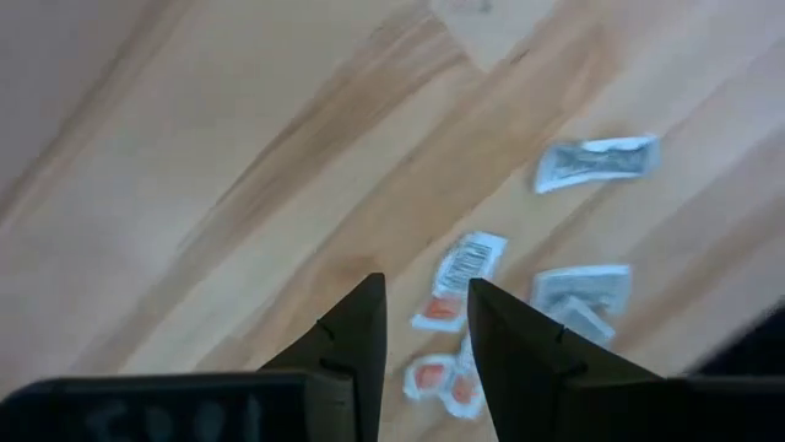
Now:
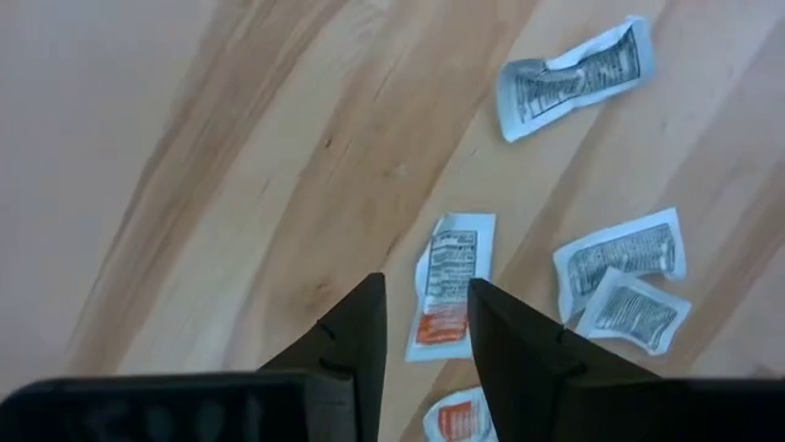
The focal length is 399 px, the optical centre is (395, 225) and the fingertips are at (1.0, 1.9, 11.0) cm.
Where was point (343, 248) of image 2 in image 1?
[392, 237]
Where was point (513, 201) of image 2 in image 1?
[523, 233]
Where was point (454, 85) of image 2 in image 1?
[512, 142]
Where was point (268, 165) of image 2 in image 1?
[357, 168]
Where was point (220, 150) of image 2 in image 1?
[325, 150]
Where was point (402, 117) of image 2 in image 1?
[468, 156]
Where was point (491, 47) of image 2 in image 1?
[547, 122]
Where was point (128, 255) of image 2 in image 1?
[226, 211]
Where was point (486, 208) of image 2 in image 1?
[503, 233]
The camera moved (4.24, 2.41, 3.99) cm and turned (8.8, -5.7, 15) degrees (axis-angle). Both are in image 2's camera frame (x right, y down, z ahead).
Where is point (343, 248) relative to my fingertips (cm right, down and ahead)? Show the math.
Match in image 1: (392, 237)
Lens distortion: small
With the camera's turn undone = (392, 237) rotated by (-8.8, 5.7, -15) degrees = (443, 294)
Shift in x = 443 − 343 = 100 px
Pixels from centre = 443 − 395 = 48 px
Depth = (focal length × move right − pixels from centre × move ahead) / shift = (399 × 4.24 − 48 × 3.99) / 100 = (1691.76 − 191.52) / 100 = 1500.24 / 100 = 15.0 cm
Right of the camera = (x − centre x) × depth / focal length = (343 − 395) × 15.0 / 399 = -2.0 cm
Down from the camera = (y − centre y) × depth / focal length = (248 − 225) × 15.0 / 399 = 0.9 cm
Offset = (right, down, depth) − fingertips = (-2.0, 0.9, 15.0) − (1.0, 1.9, 11.0) = (-3.0, -1.0, 4.0) cm
Between the fingers? no
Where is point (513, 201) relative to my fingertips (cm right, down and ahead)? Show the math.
Match in image 1: (523, 233)
Lens distortion: small
With the camera's turn undone = (523, 233) rotated by (-8.8, 5.7, -15) degrees = (575, 255)
Shift in x = 575 − 513 = 62 px
Pixels from centre = 575 − 395 = 180 px
Depth = (focal length × move right − pixels from centre × move ahead) / shift = (399 × 4.24 − 180 × 3.99) / 62 = (1691.76 − 718.2) / 62 = 973.56 / 62 = 15.7 cm
Right of the camera = (x − centre x) × depth / focal length = (513 − 395) × 15.7 / 399 = 4.6 cm
Down from the camera = (y − centre y) × depth / focal length = (201 − 225) × 15.7 / 399 = -0.9 cm
Offset = (right, down, depth) − fingertips = (4.6, -0.9, 15.7) − (1.0, 1.9, 11.0) = (3.6, -2.8, 4.7) cm
Between the fingers? no
